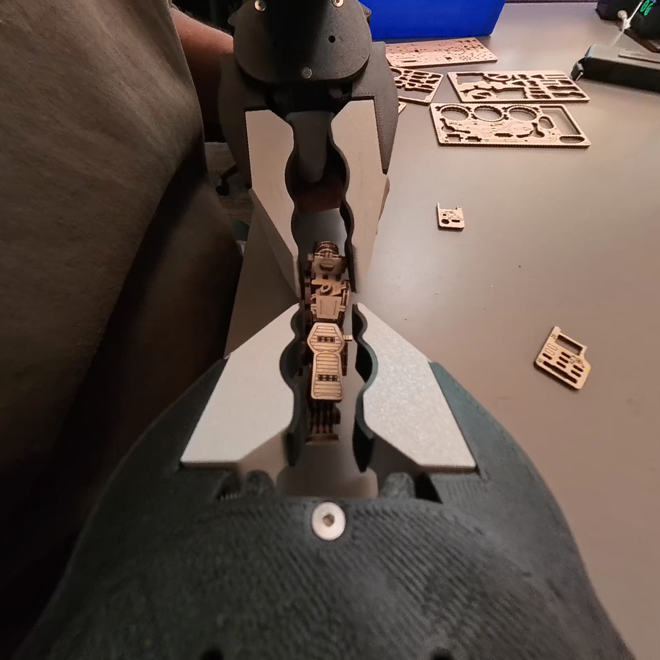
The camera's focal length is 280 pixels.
* **the blue bin near (428, 18) observed depth:** 44.9 cm
* **the slatted seat plates near (327, 360) depth (from camera):** 13.1 cm
* **point (581, 153) range from camera:** 30.5 cm
